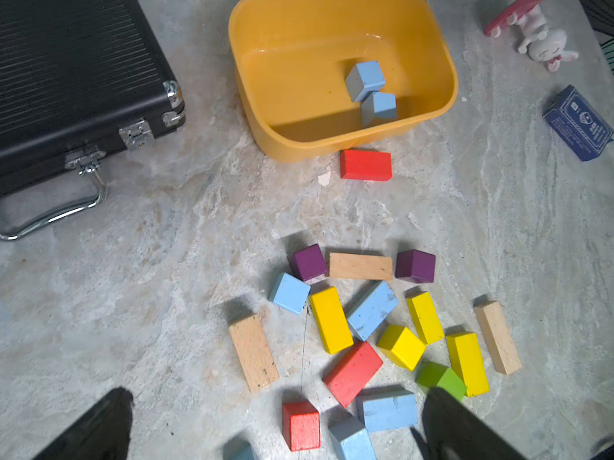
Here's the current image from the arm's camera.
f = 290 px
- If the gripper needs to reach the blue cube at (365, 80), does it go right or left from the camera's viewpoint?
- Right.
- With respect to the blue cube at (365, 80), does a rightward slide of the gripper in the camera image move it toward it or away from it?
- Toward it.
